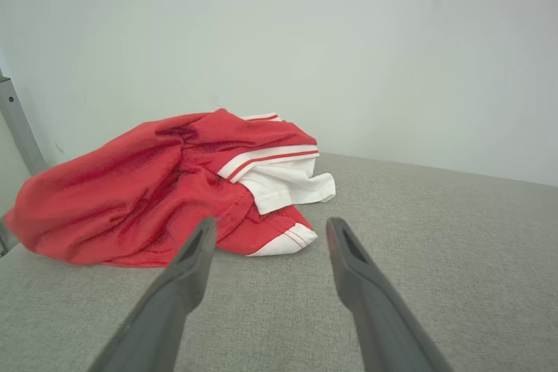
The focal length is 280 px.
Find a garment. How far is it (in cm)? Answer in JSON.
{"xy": [149, 187], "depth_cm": 22.4}
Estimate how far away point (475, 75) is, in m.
0.503
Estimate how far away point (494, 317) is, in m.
0.211
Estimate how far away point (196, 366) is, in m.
0.182
